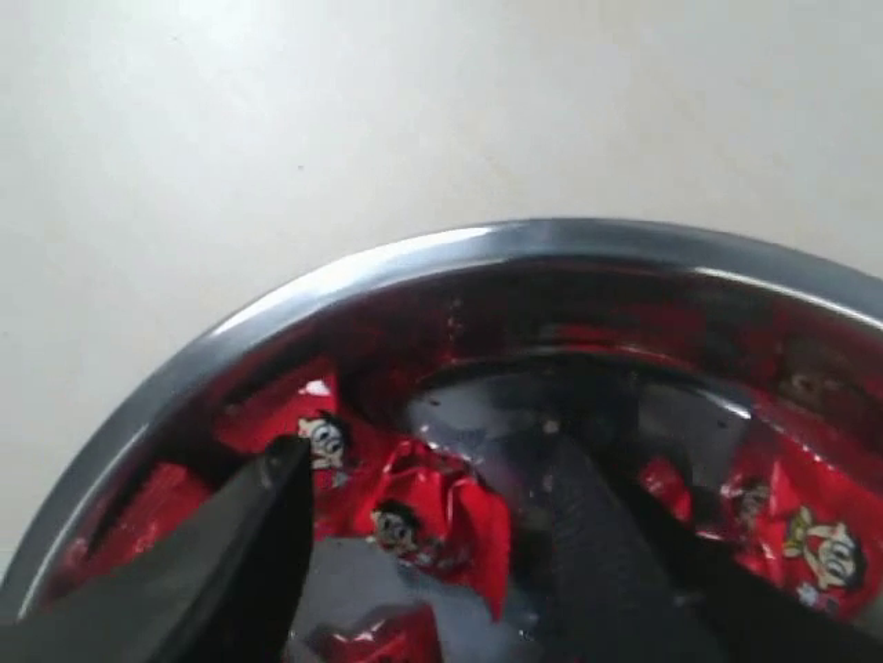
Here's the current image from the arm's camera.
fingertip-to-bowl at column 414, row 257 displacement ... Left 0.004 m, then up 0.037 m, then forward 0.013 m.
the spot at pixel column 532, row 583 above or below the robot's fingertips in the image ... Below.
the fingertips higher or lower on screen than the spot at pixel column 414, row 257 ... Lower.
